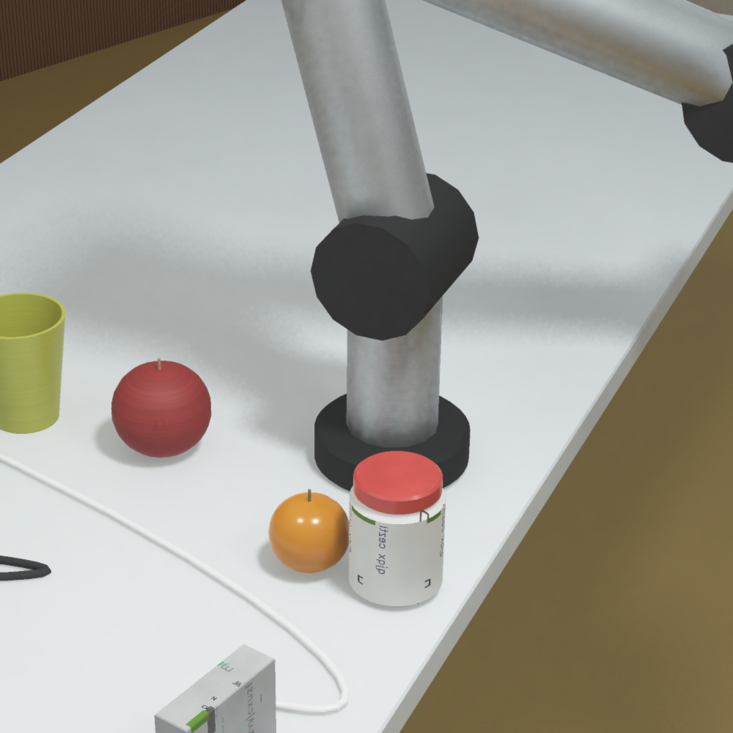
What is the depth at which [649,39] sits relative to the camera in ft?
4.717

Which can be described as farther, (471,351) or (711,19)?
(471,351)

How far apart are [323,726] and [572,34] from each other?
55.0 cm

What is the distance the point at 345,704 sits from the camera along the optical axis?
4.262ft

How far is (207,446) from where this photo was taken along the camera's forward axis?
62.53 inches

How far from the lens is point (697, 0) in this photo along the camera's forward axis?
450.1 centimetres

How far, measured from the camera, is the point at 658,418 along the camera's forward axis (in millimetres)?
3335

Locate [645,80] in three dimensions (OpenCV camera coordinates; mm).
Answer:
(218, -223, 1465)

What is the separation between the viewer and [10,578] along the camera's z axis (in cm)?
141.8

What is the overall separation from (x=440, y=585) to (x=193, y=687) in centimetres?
26.4

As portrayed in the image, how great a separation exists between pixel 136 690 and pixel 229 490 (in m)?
0.255

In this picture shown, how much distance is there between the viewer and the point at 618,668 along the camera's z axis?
8.970 feet

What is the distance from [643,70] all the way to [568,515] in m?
1.687

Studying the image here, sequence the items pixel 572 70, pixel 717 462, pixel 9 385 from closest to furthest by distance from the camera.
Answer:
pixel 9 385, pixel 572 70, pixel 717 462

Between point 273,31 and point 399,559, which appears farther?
point 273,31

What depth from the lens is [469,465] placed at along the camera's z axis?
156.7 centimetres

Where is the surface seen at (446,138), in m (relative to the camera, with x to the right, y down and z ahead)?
(0.091, -0.262, 2.159)

